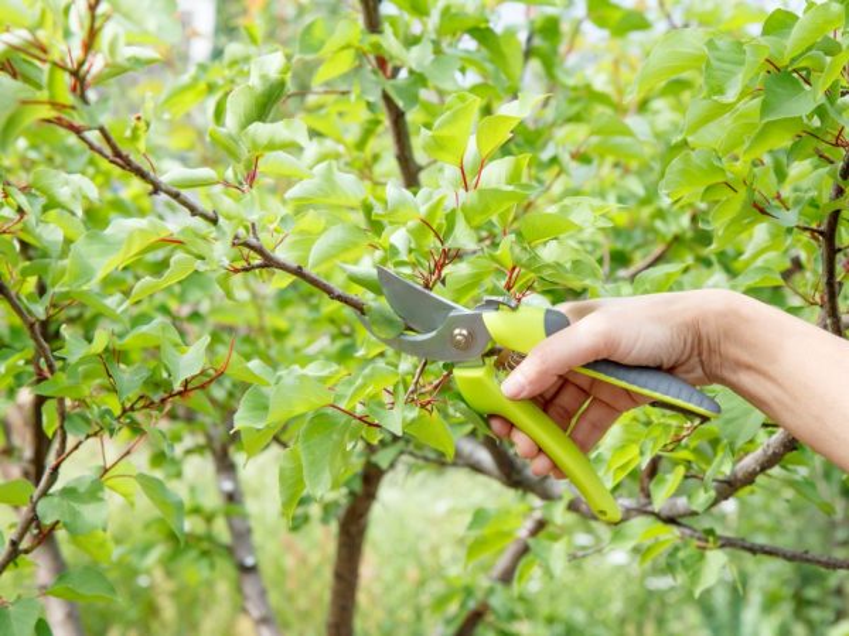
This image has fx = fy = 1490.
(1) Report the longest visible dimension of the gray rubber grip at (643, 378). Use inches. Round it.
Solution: 4 inches or so.
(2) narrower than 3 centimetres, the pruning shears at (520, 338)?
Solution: no
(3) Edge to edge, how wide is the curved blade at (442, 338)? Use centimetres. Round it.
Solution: About 2 centimetres, judging by the image.
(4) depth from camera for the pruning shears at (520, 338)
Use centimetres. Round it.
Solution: It's about 81 centimetres away.
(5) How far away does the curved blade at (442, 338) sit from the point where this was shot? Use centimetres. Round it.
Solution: That's 81 centimetres.
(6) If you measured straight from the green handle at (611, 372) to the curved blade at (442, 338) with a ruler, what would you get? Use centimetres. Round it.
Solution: Roughly 10 centimetres.
